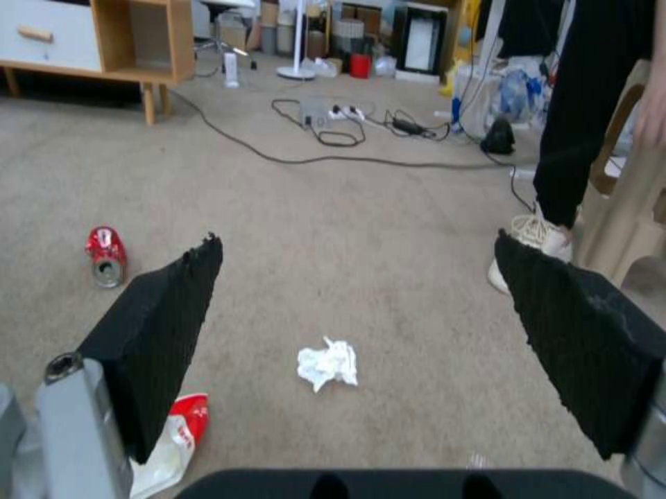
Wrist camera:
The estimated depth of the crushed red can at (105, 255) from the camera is 69.3 cm.
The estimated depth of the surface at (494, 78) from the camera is 190.4 cm.
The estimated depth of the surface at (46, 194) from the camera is 95.8 cm.
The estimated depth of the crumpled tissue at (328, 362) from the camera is 60.2 cm.
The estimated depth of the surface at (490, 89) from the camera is 191.1 cm.
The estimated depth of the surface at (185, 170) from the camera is 119.9 cm.
